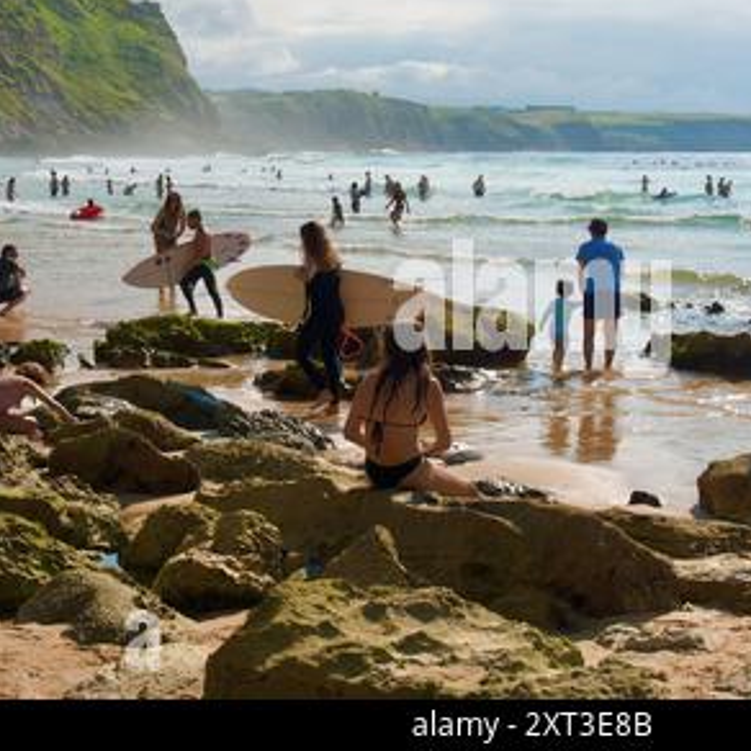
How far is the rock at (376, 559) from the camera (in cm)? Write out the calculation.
Edge pixels: (321, 575), (414, 576)
Real span ≈ 37.8 cm
Span in the image = sqrt((414 - 321)^2 + (576 - 575)^2) = 93 px
Focal length ≈ 1410 px
Distance from the camera = focal length * real span / span in the image = 1410 * 37.8 / 93 = 573.1 cm
